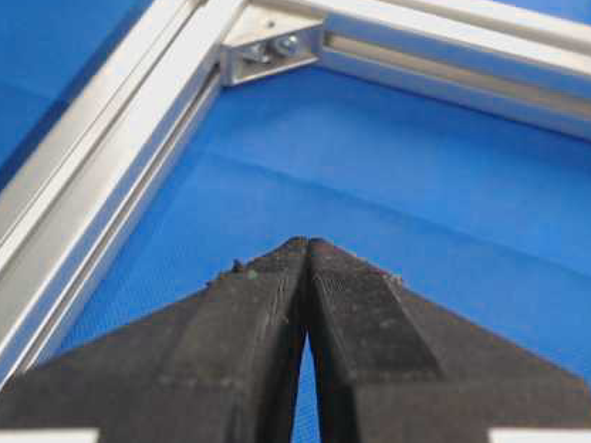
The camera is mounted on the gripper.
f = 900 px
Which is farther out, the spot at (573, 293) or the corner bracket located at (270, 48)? The corner bracket located at (270, 48)
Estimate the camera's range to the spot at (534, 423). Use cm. 7.1 cm
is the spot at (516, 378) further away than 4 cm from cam Yes
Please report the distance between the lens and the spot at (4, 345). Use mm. 235 mm
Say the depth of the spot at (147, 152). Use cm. 29.0 cm
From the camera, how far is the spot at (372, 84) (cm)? 34.6 cm
